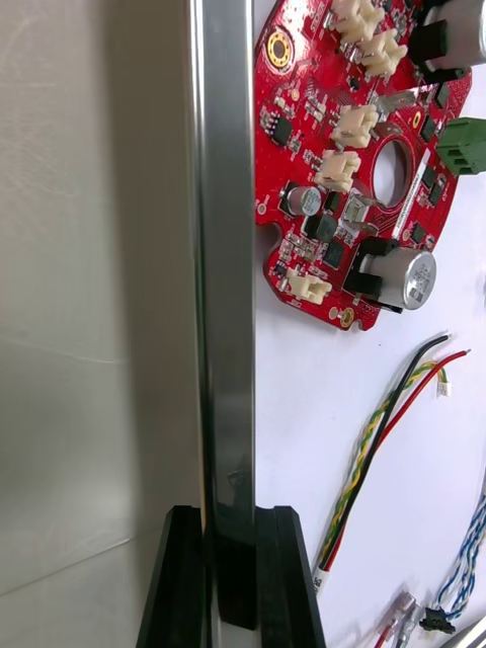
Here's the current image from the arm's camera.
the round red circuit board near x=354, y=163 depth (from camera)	92 mm
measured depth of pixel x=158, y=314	100 mm
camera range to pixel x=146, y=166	91 mm
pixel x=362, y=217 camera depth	110 mm
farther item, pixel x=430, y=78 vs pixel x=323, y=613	pixel x=323, y=613
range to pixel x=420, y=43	99 mm
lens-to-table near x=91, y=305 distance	92 mm
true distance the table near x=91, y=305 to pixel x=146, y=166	34 mm
